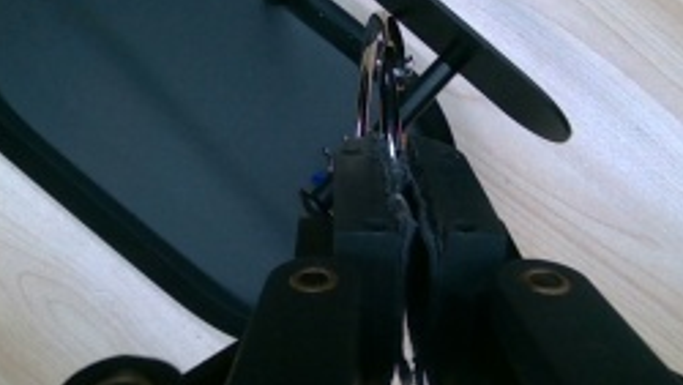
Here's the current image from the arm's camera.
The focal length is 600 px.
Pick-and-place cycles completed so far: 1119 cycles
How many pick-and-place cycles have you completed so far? 1119 cycles
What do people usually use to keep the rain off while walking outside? An umbrella
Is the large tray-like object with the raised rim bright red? No, the large rimmed object is dark, close to black.
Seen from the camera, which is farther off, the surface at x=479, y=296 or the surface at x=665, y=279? The surface at x=665, y=279.
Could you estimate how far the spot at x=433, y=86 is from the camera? About 3.9 inches from the camera.
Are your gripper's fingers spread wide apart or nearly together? Your gripper's fingers are nearly together, with only a narrow gap between them.
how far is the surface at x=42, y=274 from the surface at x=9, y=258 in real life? 0.8 inches or so.
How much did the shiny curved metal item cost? I can't tell its price from the photo.
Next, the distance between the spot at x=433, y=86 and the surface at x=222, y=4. Just about 9.1 inches.
